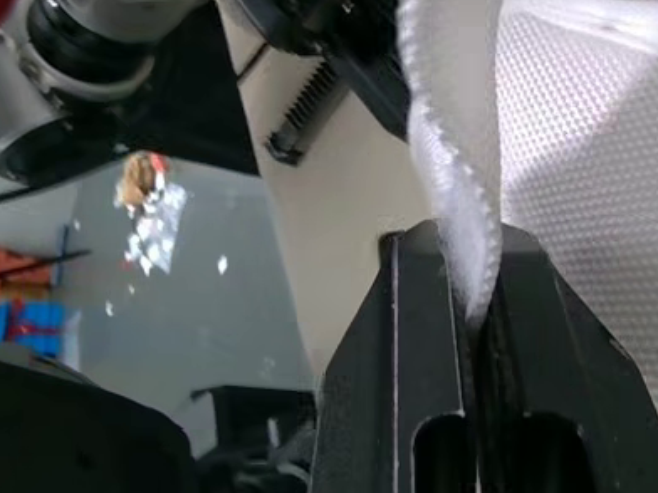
Operator: The spot at pixel [316, 225] or the spot at pixel [467, 284], which one's closer?
Robot: the spot at pixel [467, 284]
Operator: Tell me the distance from the viewpoint to the spot at pixel [574, 133].
Robot: 5.1 inches
Operator: Tell me the distance from the viewpoint to the spot at pixel [338, 287].
Robot: 11.3 inches
